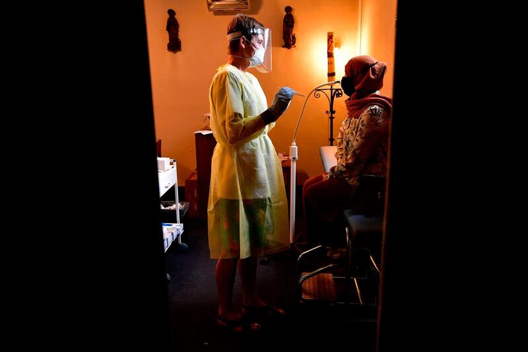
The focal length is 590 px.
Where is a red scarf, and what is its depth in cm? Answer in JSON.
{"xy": [366, 102], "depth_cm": 306.9}
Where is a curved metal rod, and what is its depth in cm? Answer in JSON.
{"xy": [306, 101], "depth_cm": 371.6}
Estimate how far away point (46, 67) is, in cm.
178.7
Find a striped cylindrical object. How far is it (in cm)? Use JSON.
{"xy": [330, 57], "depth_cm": 482.3}
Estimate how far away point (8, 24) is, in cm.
175.5
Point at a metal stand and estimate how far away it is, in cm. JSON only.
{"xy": [331, 102], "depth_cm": 455.8}
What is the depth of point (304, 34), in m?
4.926
